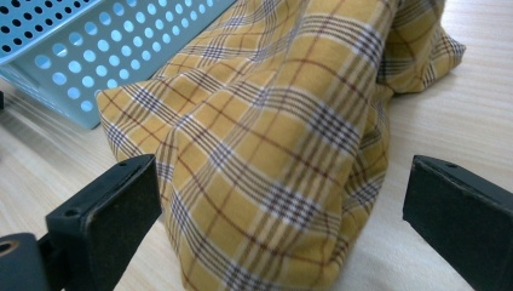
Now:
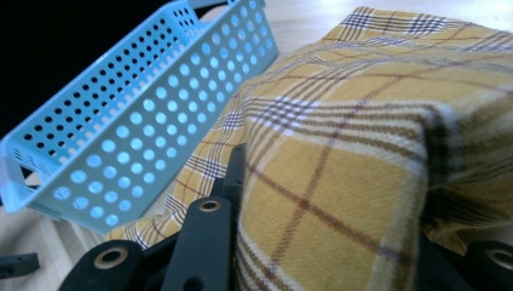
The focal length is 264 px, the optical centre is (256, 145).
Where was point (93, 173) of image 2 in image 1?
[74, 52]
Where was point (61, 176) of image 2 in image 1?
[44, 44]
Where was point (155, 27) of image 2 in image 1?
out of view
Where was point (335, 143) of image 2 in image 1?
out of view
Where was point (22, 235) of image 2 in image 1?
out of view
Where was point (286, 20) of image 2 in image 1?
out of view
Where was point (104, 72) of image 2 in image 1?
out of view
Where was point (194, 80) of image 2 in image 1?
out of view
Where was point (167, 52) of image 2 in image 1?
out of view
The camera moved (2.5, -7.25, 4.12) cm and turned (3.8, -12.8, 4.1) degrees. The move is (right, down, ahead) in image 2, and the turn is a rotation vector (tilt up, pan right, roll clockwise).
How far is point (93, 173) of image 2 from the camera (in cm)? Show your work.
Match in image 1: (74, 52)
Lens distortion: small
With the camera's turn undone = (74, 52) rotated by (-3.8, 12.8, -4.1) degrees = (148, 90)
Disparity in y = 90 - 173 = -83 px
Pixels from centre = 90 - 145 = -55 px
Depth = (focal length * move down - pixels from centre * move ahead) / disparity = (264 * (-7.25) - (-55) * 4.12) / (-83) = (-1914 - (-226.6)) / (-83) = -1687.4 / (-83) = 20.3 cm
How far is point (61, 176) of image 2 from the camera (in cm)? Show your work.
Match in image 1: (44, 44)
Lens distortion: small
With the camera's turn undone = (44, 44) rotated by (-3.8, 12.8, -4.1) degrees = (125, 87)
Disparity in y = 87 - 176 = -89 px
Pixels from centre = 87 - 145 = -58 px
Depth = (focal length * move down - pixels from centre * move ahead) / disparity = (264 * (-7.25) - (-58) * 4.12) / (-89) = (-1914 - (-238.96)) / (-89) = -1675.04 / (-89) = 18.8 cm
